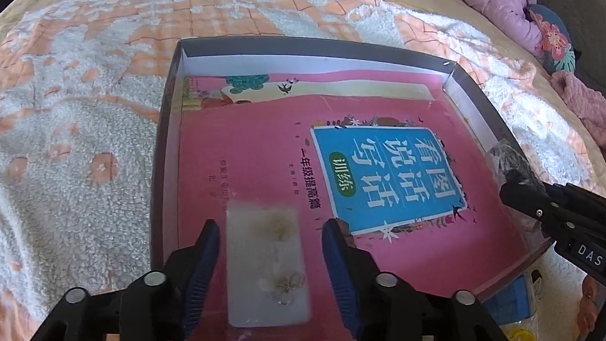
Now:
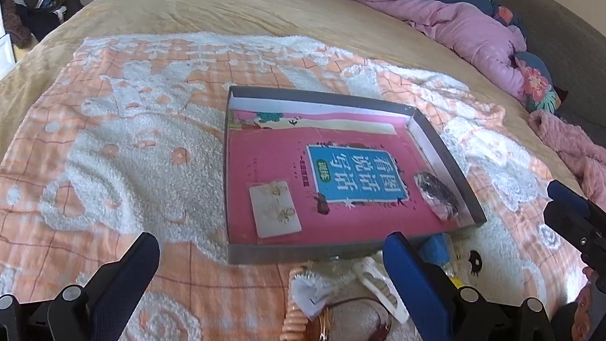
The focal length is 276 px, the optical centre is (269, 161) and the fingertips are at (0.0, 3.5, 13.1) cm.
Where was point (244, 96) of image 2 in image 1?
[205, 54]
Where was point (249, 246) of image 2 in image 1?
out of view
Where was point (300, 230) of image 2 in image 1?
[309, 312]
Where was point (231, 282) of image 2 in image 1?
out of view
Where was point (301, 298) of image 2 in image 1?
out of view
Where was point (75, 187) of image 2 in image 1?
out of view
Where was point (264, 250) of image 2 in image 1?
out of view
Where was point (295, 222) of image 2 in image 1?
[301, 297]
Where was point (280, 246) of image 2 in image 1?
out of view
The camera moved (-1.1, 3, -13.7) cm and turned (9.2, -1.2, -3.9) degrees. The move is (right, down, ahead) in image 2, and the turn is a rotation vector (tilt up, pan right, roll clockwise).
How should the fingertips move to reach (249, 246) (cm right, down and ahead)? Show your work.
Same point in image 1: out of view, so can't triangulate
Estimated depth ≈ 20.0 cm
Right of the camera ≈ -1.5 cm
Down from the camera ≈ 6.4 cm
Offset = (right, down, depth) − fingertips = (-1.5, 6.4, 20.0) − (0.0, 3.5, 13.1) = (-1.5, 2.9, 6.9) cm
Would the fingertips close on that exact spot? no
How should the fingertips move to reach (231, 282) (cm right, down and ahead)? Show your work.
Same point in image 1: out of view, so can't triangulate
Estimated depth ≈ 21.0 cm
Right of the camera ≈ -3.1 cm
Down from the camera ≈ 9.9 cm
Offset = (right, down, depth) − fingertips = (-3.1, 9.9, 21.0) − (0.0, 3.5, 13.1) = (-3.1, 6.4, 7.9) cm
Would the fingertips close on that exact spot? no
